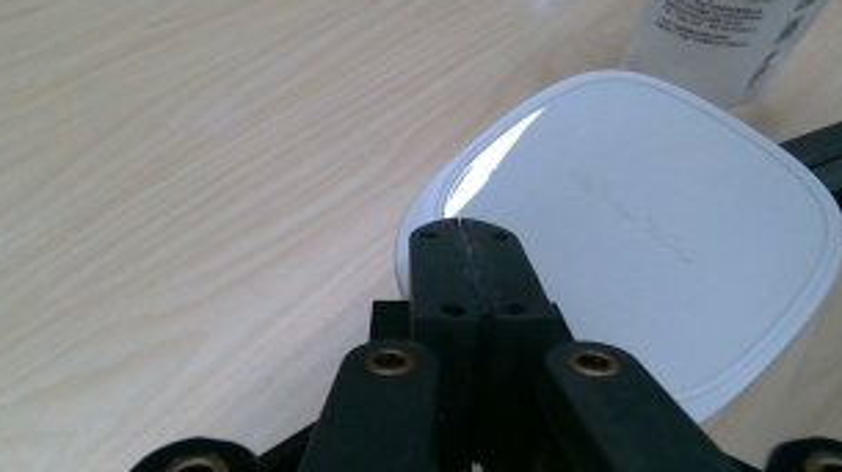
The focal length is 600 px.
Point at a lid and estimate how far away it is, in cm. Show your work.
Position in the image: (674, 222)
Edge pixels: (462, 155), (814, 309)
Apparent size = √((814 − 462)² + (309 − 155)²) = 384 px
True size ≈ 7.1 cm
Depth = focal length × true size ÷ apparent size = 600 × 7.1 ÷ 384 = 11.1 cm
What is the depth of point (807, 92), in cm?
34.9
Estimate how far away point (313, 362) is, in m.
0.232
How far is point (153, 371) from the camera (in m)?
0.225
